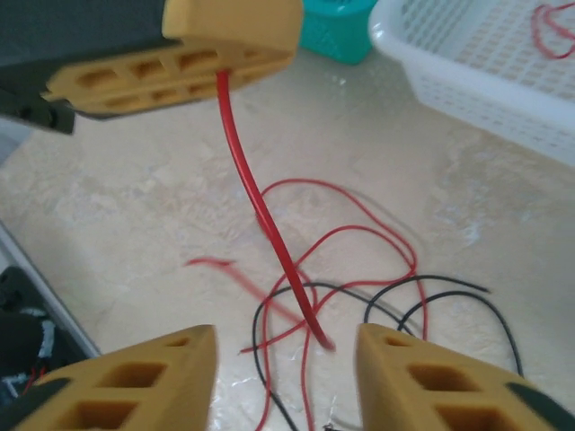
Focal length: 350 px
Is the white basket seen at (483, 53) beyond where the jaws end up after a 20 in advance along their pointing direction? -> No
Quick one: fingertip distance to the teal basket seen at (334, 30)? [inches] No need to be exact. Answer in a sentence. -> The distance separating the teal basket seen at (334, 30) from the fingertips is 12 in.
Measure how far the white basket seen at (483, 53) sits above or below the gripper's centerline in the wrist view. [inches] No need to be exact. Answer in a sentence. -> In the wrist view, the vertical jog that puts the tool tip in line with the white basket seen at (483, 53) is 2 in up.
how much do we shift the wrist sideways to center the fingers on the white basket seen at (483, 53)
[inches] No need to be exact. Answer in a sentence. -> Compared with the fingertips, the white basket seen at (483, 53) sits off to the side by 7 in right.
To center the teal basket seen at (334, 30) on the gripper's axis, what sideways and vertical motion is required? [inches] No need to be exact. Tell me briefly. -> Go 2 in right and 3 in up.
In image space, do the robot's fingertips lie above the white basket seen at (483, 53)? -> No.
